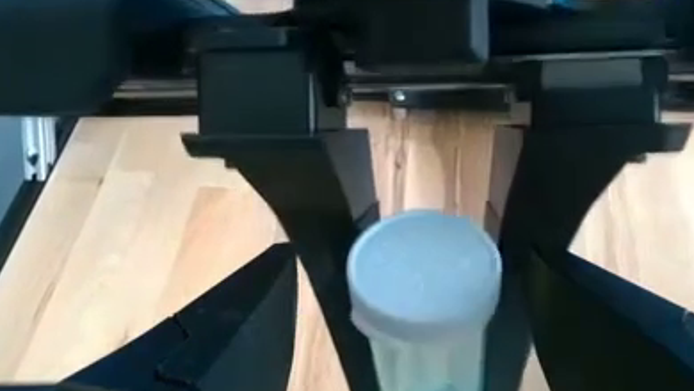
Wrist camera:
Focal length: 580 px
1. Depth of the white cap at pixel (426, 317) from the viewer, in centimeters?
9.5 centimeters.
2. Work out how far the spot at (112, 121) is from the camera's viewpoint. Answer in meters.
0.544 meters.
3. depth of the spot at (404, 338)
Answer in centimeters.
9.7 centimeters.
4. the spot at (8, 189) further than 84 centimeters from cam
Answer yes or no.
No.
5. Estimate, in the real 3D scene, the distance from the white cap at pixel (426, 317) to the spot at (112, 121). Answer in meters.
0.513 meters.
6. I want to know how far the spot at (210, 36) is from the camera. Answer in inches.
4.0 inches.
